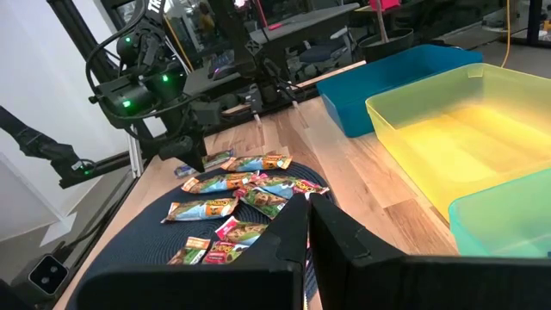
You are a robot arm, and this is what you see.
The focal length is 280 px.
From where the picture was taken, the spot at pixel (397,117) is about 46.1 centimeters away.
Going straight from the spot at pixel (453,139) to the spot at pixel (482,219) covers 20.5 centimeters.
The distance from the camera to the spot at pixel (453,139) is 39.6 centimeters.
